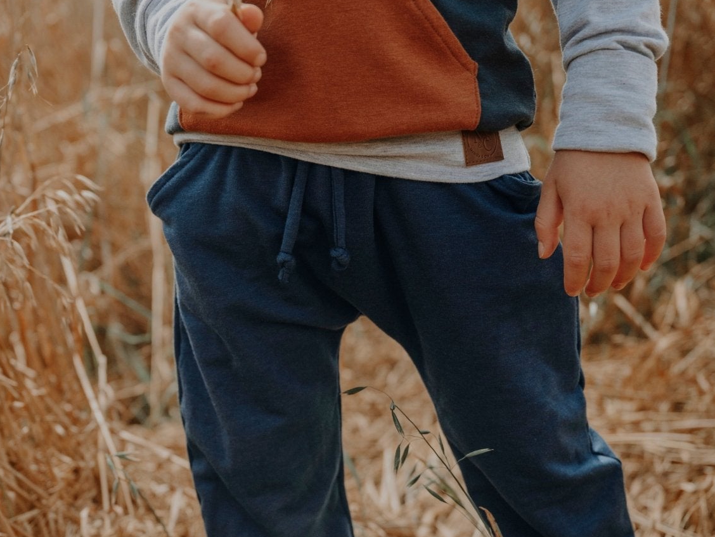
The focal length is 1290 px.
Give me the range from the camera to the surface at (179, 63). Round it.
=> 80cm
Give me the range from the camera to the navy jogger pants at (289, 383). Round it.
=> 93cm
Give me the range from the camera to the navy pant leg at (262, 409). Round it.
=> 93cm
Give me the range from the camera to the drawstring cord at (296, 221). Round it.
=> 87cm
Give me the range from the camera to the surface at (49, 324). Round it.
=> 132cm
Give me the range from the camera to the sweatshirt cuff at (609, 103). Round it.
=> 82cm
